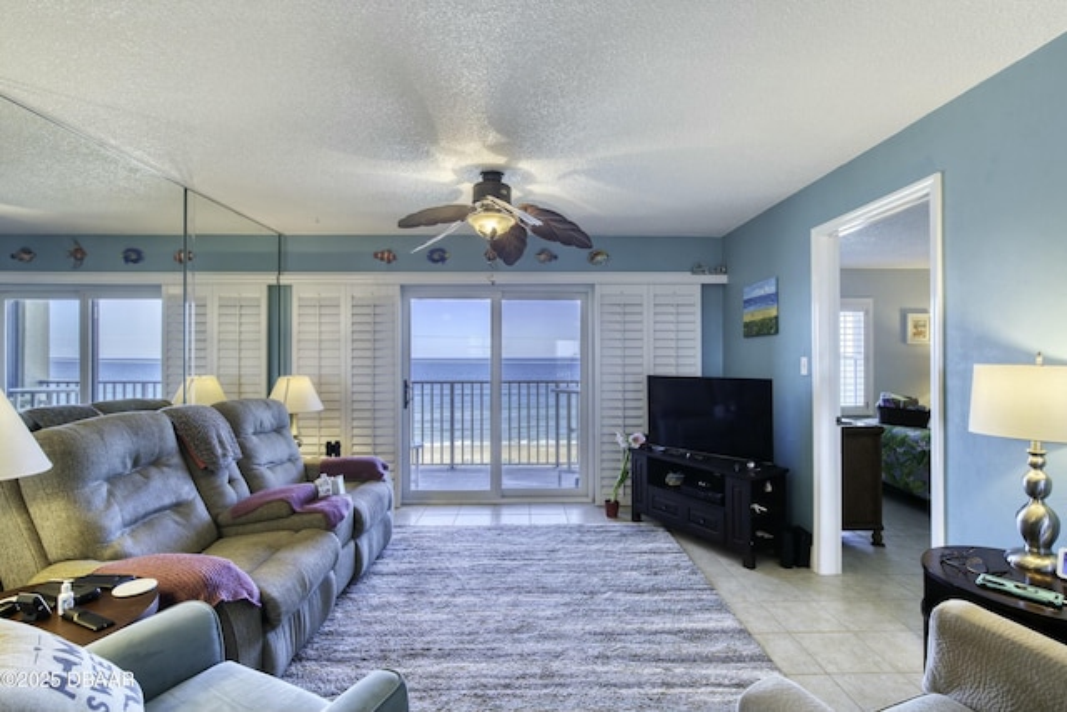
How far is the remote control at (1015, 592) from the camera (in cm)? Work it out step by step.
Opposite edges: (975, 578), (1066, 603)
Actual size across the line of sight ~ 29.0 cm
Size in pixels = sqrt((1066 - 975)**2 + (603 - 578)**2) = 94 px
Focal length ~ 490 px
Distance from the camera = focal length * actual size / size in pixels = 490 * 29.0 / 94 = 151.2 cm
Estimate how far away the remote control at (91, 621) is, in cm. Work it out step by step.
Opposite edges: (65, 611), (109, 628)
Actual size across the line of sight ~ 13.5 cm
Size in pixels = sqrt((109 - 65)**2 + (628 - 611)**2) = 47 px
Distance from the camera = focal length * actual size / size in pixels = 490 * 13.5 / 47 = 140.7 cm
